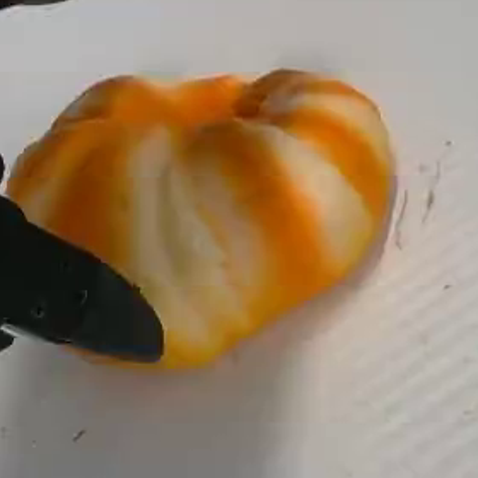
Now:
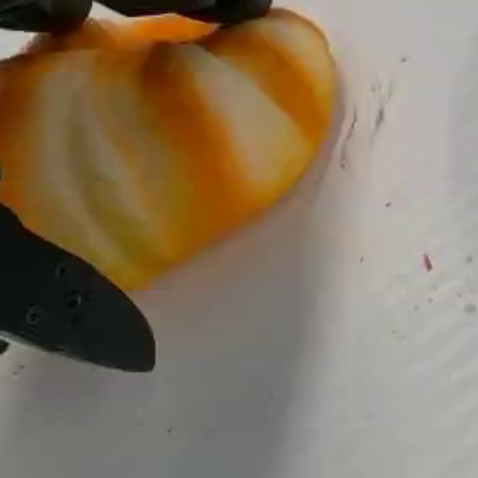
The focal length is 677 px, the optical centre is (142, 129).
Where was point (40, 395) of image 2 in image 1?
[106, 461]
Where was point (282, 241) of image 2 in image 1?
[345, 317]
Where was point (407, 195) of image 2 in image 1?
[465, 279]
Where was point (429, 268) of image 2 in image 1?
out of view
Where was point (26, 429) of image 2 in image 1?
out of view
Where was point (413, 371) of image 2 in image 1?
out of view
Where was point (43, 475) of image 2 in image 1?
out of view
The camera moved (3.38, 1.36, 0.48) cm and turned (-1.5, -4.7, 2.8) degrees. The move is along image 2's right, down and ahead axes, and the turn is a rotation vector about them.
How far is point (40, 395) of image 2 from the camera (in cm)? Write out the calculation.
In image 1: (106, 461)
Lens distortion: too large to triangulate
Depth: about 16.5 cm
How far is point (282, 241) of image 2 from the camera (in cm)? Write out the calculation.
In image 1: (345, 317)
Lens distortion: small
Corrected for the turn = (345, 317) rotated by (1.5, 4.7, -2.8) degrees = (414, 292)
Shift in x = 414 - 282 = 132 px
Pixels from centre = 414 - 142 = 272 px
Depth = (focal length * move right - pixels from centre * move ahead) / shift = (677 * 3.38 - 272 * 0.48) / 132 = (2288.26 - 130.56) / 132 = 2157.7 / 132 = 16.3 cm
